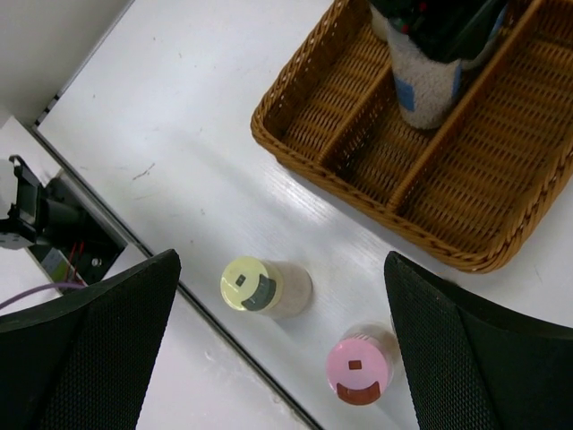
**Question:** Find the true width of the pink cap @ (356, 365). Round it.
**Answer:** About 2 in

